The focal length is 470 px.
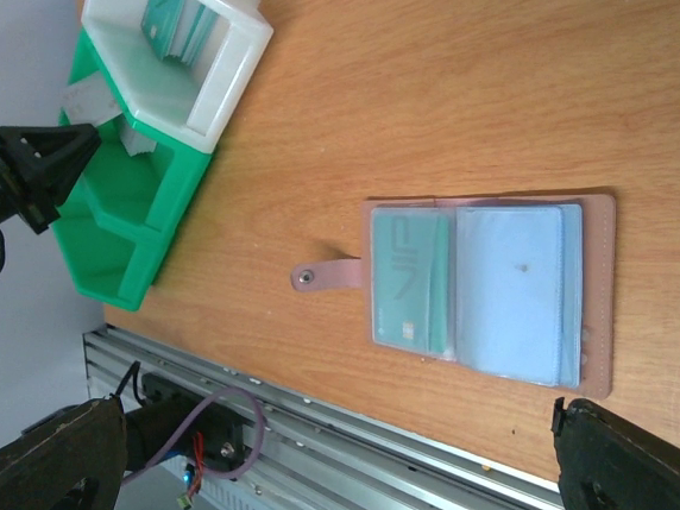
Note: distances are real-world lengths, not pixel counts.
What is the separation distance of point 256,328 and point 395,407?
159mm

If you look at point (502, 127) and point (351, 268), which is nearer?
point (502, 127)

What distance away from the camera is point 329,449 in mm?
382

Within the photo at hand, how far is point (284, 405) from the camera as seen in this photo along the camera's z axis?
16.66 inches

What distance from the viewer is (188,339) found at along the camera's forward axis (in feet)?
1.703

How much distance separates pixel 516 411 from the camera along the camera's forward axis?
0.272 m

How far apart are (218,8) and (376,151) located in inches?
5.93

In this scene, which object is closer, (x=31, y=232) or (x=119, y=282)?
(x=119, y=282)

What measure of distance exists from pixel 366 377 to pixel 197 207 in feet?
0.825

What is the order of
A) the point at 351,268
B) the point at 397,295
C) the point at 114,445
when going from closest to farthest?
the point at 114,445 → the point at 397,295 → the point at 351,268

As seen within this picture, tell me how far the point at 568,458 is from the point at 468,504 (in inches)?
9.78

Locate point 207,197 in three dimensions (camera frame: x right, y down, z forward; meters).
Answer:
(-0.131, -0.057, 0.462)

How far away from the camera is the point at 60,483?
73 millimetres

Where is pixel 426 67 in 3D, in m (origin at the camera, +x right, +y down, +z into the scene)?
(0.053, -0.115, 0.287)

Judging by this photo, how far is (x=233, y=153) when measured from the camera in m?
0.426

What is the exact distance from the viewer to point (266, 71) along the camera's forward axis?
38.4 cm

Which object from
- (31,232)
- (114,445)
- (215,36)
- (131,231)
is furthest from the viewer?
(31,232)

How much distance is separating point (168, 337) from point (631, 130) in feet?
1.638

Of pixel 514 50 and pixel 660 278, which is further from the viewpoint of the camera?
pixel 514 50

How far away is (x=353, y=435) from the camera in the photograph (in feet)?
1.197

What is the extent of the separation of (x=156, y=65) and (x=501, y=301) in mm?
369

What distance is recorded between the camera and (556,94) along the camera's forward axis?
9.40 inches

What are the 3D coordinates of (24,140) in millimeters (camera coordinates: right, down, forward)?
(-280, -101, 409)
